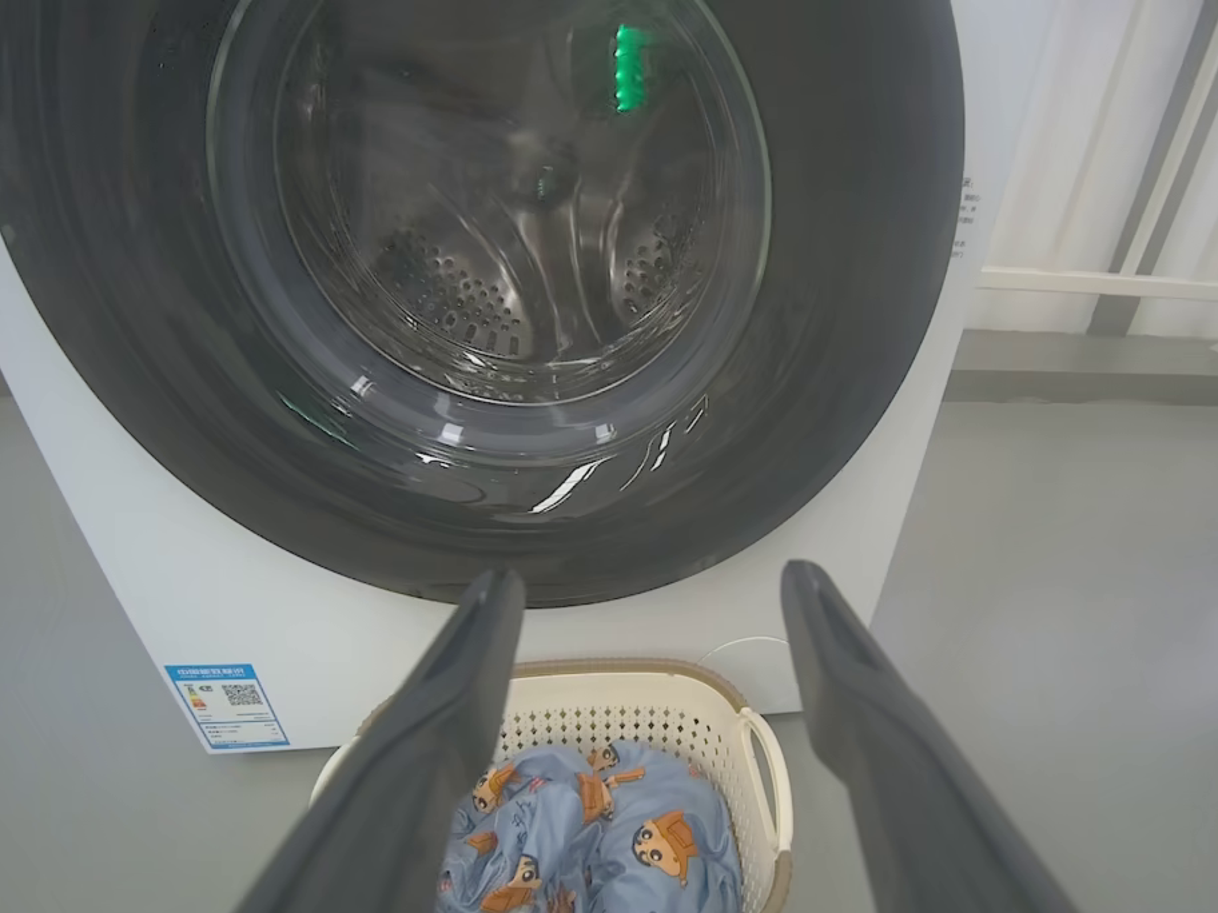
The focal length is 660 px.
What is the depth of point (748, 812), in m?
0.496
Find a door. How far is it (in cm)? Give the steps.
Pixel: (870, 266)
Edges: (34, 303), (935, 303)
Apparent size = 935 − 34 = 901 px
Physical size ≈ 48.9 cm
Depth = focal length × physical size / apparent size = 660 × 48.9 / 901 = 35.8 cm
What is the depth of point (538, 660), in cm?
55.6
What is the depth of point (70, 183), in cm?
30.9
